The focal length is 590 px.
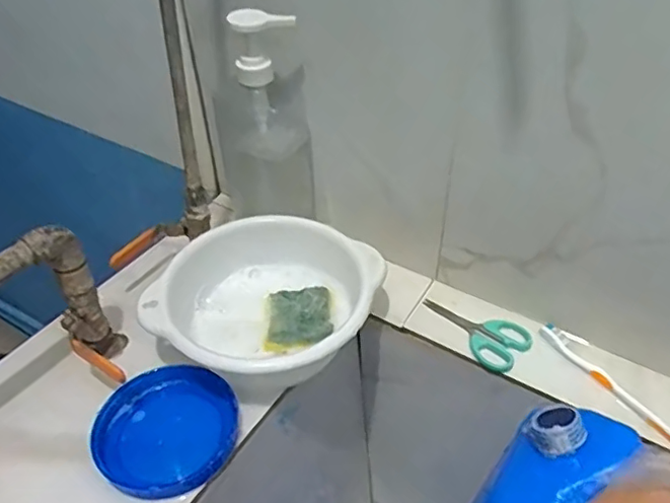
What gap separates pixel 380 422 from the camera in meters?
0.836

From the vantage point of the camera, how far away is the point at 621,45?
0.431 metres

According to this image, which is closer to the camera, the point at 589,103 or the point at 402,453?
the point at 589,103

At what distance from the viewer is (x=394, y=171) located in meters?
0.620

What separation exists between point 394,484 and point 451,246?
403mm

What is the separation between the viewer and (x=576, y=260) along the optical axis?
22.30 inches

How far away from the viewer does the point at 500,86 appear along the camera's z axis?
19.71 inches

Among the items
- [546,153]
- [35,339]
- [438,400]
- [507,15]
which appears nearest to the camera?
[507,15]

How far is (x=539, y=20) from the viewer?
17.69 inches

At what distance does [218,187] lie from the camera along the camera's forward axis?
81.2cm

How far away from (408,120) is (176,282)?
0.280 m

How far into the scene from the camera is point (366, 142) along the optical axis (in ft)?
2.003

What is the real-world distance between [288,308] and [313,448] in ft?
0.989

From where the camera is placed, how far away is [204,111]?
2.411ft

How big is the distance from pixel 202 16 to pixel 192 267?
0.279 metres

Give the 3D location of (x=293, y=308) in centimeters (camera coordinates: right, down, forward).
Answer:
(-4.3, 6.0, 62.2)

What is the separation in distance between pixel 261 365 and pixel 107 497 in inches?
6.58

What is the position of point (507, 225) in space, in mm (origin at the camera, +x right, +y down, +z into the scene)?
(175, -26, 589)

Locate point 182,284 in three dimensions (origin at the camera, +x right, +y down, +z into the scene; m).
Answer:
(-0.153, 0.033, 0.609)

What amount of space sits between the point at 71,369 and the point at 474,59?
48.0 cm

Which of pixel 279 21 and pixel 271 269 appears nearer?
pixel 279 21

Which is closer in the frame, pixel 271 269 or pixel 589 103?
pixel 589 103

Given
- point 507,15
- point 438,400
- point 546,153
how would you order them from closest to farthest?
point 507,15, point 546,153, point 438,400
